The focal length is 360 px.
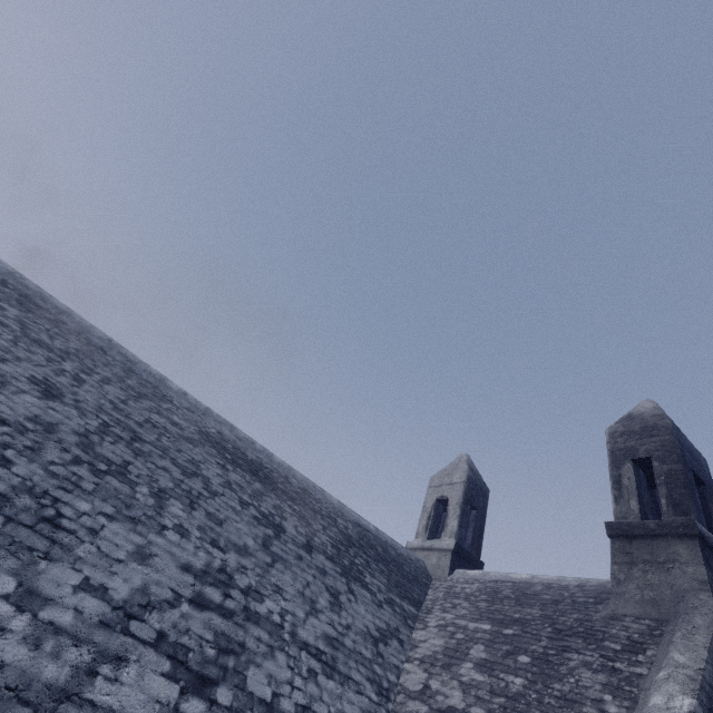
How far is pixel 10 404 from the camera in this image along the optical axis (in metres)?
4.49

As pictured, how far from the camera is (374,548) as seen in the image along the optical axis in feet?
28.3

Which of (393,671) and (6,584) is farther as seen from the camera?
(393,671)

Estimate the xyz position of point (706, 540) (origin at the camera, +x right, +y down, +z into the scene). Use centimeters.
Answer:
(560, 295, 570)

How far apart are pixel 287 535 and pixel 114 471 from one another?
10.2ft

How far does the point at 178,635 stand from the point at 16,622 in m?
1.41

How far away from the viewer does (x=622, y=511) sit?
6.79 m

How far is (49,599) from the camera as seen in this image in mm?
3090

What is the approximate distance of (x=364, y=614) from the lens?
20.2ft

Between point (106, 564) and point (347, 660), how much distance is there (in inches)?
138

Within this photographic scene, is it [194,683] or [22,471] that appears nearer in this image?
[194,683]

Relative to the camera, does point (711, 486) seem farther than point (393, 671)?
Yes

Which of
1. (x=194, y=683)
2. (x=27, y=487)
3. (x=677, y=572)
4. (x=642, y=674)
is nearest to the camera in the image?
(x=194, y=683)

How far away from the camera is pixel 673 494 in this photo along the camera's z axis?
636cm

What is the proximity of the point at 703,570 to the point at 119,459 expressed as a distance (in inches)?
343

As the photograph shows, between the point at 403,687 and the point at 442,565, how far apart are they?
16.0 feet

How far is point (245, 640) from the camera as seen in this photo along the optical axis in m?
4.12

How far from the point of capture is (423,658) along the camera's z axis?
5.82 m

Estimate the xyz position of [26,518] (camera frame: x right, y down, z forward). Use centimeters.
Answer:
(-323, 158, 348)

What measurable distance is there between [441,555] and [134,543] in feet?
27.6

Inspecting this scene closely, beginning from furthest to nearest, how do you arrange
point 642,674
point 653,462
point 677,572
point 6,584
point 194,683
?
point 653,462 → point 677,572 → point 642,674 → point 194,683 → point 6,584

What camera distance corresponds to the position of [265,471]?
314 inches

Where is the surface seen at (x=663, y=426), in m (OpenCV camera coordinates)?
(6.25, 1.42, 7.25)
